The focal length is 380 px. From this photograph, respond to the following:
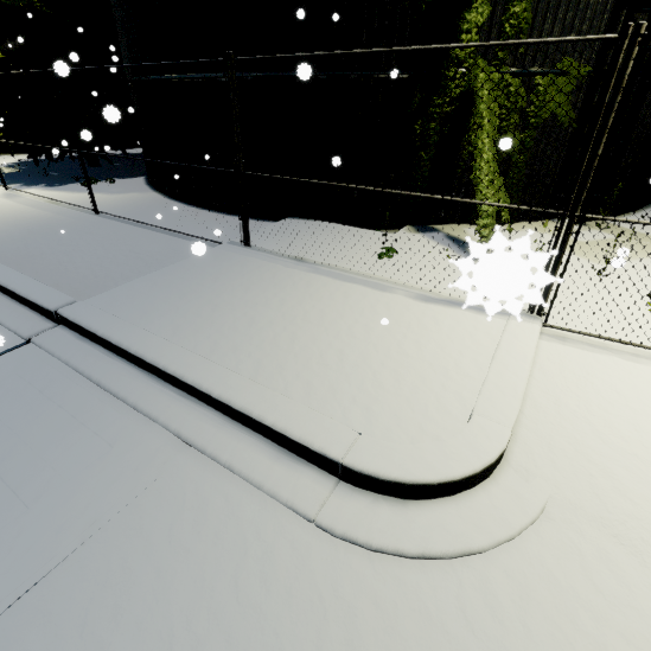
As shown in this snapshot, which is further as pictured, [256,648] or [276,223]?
[276,223]

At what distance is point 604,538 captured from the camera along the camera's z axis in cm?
283

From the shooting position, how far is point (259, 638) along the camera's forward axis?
7.41 feet

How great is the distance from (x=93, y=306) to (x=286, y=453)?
3476 mm

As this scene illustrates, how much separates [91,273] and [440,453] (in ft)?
21.7

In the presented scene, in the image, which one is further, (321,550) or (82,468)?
(82,468)

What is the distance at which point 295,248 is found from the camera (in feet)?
22.7

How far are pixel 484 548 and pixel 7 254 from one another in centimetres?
954

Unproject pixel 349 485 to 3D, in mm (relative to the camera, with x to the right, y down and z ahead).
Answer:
(180, 1256, 3045)

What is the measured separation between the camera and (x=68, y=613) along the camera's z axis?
91.0 inches

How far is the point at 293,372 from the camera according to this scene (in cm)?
388

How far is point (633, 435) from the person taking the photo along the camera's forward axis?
3520mm

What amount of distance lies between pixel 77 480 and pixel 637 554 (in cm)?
418

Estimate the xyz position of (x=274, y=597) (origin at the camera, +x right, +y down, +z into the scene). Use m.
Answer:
(-0.33, 1.71, 2.44)

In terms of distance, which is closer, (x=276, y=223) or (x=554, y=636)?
(x=554, y=636)

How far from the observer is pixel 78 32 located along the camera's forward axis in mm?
11557

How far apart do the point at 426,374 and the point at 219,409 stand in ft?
6.83

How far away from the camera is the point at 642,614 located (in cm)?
245

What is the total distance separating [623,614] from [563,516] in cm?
60

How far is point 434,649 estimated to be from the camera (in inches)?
88.9

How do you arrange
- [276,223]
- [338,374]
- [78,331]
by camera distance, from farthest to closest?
[276,223], [78,331], [338,374]

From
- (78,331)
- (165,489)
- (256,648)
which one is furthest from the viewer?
(78,331)

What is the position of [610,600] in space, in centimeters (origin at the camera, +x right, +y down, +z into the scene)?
(177, 171, 251)
